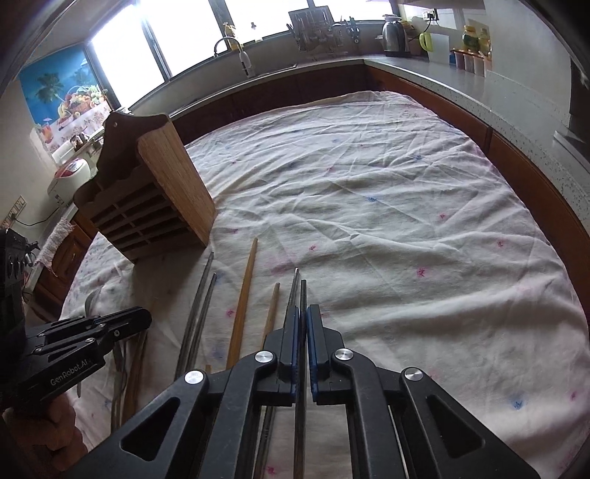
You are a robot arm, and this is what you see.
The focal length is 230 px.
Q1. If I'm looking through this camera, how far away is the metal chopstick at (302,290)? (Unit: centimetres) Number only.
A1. 17.3

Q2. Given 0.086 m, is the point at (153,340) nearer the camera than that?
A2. no

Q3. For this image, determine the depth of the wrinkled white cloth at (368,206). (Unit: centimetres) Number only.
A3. 21.2

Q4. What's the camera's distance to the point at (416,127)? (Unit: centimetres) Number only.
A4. 28.9

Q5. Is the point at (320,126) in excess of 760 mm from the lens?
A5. no

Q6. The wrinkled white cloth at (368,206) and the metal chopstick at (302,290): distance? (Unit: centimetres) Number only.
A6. 10.6

